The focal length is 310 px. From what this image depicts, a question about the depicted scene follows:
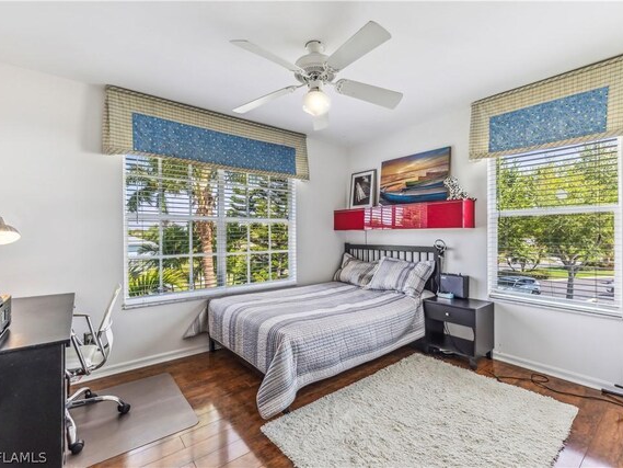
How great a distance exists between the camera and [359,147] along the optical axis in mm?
4463

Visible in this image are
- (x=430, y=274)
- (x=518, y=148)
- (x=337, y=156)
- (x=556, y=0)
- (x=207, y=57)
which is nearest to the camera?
(x=556, y=0)

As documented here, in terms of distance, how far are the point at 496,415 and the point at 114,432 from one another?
97.9 inches

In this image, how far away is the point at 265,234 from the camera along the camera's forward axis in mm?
3855

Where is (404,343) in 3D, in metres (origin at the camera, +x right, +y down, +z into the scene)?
(0.88, 1.03, 2.91)

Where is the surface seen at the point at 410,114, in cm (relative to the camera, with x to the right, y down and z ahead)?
(108, -130, 340)

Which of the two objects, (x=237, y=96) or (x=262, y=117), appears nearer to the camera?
(x=237, y=96)

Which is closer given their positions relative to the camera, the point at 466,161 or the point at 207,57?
the point at 207,57

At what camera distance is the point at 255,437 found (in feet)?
6.35

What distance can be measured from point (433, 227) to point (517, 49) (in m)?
1.68

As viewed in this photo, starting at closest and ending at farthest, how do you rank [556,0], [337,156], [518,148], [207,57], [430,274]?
[556,0] < [207,57] < [518,148] < [430,274] < [337,156]

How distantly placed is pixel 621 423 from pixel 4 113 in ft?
15.9

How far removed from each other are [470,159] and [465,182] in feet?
0.80

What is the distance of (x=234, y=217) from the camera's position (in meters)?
3.60

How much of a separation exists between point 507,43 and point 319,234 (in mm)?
2842

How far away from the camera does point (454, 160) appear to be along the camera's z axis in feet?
10.9

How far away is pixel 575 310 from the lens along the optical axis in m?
2.54

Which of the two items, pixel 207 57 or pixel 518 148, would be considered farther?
pixel 518 148

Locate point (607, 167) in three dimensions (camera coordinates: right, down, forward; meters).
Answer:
(2.35, -0.53, 2.42)

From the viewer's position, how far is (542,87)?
2.60 m

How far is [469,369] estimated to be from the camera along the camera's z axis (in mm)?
2758

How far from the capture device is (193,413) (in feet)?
7.23

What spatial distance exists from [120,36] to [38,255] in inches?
70.8
